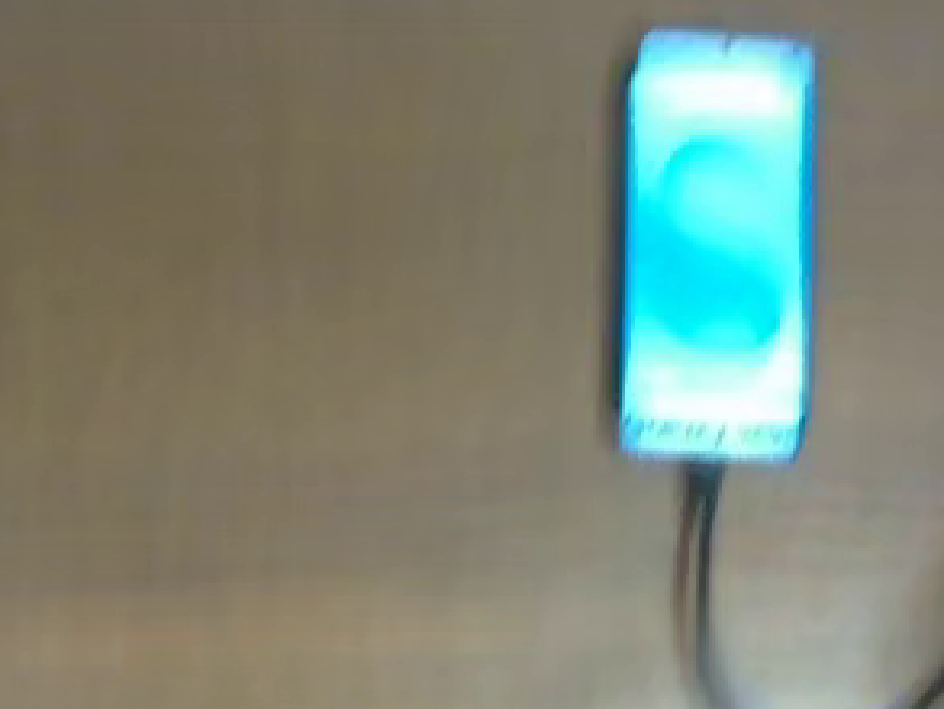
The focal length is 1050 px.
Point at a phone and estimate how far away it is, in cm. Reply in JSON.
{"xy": [720, 185], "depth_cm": 41.5}
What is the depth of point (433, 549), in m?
0.407
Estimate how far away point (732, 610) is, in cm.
41.4
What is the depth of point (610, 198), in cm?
42.1
